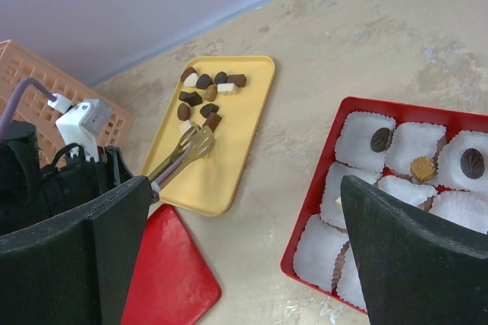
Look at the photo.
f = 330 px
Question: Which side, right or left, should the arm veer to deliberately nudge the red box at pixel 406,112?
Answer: right

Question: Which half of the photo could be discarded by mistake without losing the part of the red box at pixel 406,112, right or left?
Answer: left

